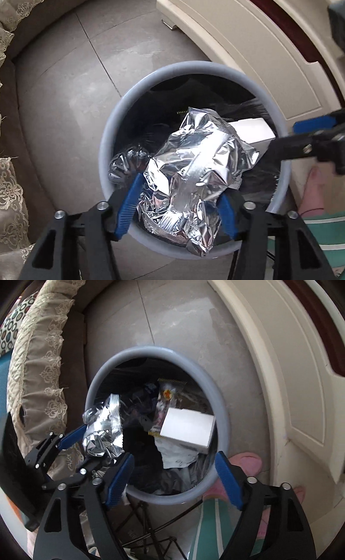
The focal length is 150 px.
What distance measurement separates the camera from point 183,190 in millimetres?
93

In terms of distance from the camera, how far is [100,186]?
36.2 centimetres

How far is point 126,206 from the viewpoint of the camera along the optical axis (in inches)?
3.11

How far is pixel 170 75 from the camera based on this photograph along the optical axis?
0.528 ft

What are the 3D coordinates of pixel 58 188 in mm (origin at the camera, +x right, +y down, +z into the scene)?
(-329, 138, 340)

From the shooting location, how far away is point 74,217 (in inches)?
2.56

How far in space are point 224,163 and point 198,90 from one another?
0.136 meters

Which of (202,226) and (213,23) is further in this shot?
(213,23)

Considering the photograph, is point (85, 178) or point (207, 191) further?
point (85, 178)

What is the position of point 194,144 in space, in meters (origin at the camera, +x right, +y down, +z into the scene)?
(0.014, 0.003, 0.101)

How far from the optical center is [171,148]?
0.109 metres

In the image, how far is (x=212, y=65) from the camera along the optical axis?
165 mm

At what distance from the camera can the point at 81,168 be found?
1.181 ft

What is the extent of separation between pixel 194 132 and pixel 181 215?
58 millimetres

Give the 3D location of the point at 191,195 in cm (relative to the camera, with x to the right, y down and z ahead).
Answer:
(1.2, 3.5, 9.2)

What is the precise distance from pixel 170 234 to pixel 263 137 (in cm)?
15.8

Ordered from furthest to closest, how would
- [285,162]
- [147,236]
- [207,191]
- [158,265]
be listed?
[158,265] > [285,162] > [147,236] > [207,191]

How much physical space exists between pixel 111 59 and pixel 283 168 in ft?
1.669

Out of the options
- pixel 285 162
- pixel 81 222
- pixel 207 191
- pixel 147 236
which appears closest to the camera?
pixel 81 222

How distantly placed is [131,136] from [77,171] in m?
0.297

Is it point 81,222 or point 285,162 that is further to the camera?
point 285,162

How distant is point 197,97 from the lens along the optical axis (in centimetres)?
20.9

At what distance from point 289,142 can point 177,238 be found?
0.106m
